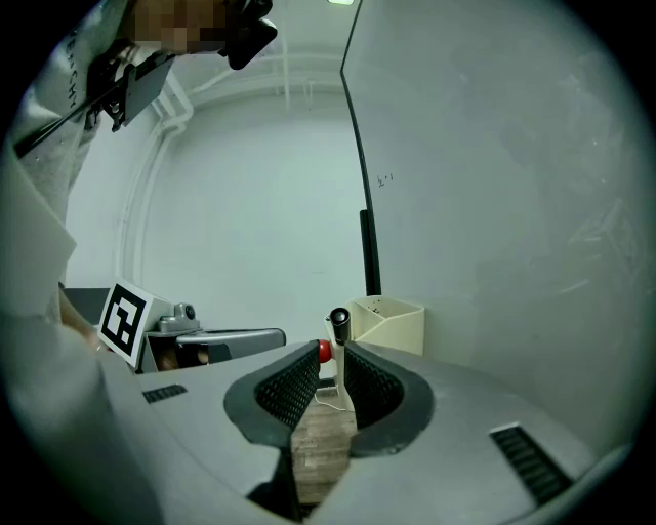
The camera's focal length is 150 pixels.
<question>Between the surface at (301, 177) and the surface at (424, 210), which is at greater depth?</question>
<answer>The surface at (301, 177)</answer>
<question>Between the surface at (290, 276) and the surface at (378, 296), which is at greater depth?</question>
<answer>The surface at (290, 276)</answer>
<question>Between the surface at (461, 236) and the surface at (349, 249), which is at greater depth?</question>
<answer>The surface at (349, 249)</answer>
